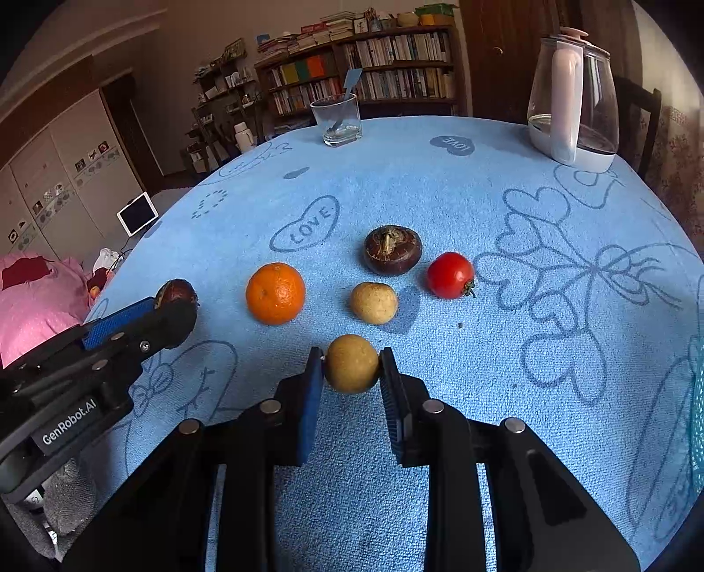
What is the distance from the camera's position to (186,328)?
0.120 meters

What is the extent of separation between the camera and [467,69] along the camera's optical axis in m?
1.218

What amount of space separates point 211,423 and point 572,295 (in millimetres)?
247

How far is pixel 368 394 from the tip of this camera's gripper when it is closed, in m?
0.022

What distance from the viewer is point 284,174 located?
1.094 feet

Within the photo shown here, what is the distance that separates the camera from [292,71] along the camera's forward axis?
166.0 centimetres

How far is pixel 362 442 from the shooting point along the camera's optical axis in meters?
0.117

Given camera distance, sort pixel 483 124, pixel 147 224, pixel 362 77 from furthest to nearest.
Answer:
pixel 362 77 → pixel 147 224 → pixel 483 124

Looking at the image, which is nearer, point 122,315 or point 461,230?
point 122,315

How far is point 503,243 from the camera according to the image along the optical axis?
0.590ft

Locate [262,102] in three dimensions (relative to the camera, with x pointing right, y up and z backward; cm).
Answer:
(-79.4, 169.2, -195.2)

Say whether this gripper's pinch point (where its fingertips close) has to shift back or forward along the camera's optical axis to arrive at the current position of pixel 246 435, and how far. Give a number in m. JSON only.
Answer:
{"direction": "back", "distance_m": 0.067}

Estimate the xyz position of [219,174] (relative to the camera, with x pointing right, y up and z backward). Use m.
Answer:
(-0.224, 0.196, -0.400)

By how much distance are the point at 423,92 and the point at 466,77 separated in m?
0.327

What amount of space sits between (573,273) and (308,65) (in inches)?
90.09

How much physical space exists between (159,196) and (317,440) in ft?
7.966

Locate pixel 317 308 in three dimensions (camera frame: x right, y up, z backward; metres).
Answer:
(-0.021, -0.013, -0.180)

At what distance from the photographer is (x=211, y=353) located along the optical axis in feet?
0.562

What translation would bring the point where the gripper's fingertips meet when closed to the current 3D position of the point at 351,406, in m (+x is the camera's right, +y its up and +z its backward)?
(0.000, -0.025, -0.002)

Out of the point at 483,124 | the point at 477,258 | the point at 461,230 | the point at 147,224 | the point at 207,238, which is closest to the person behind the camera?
the point at 477,258

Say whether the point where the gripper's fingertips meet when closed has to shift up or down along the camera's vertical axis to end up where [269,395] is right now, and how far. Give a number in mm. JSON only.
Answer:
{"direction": "down", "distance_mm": 26}

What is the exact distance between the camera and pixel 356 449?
11.5cm

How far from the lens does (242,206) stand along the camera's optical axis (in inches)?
11.80

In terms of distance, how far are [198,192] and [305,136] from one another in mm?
221

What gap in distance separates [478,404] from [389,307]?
0.237 ft

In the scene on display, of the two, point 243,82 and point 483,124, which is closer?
point 483,124
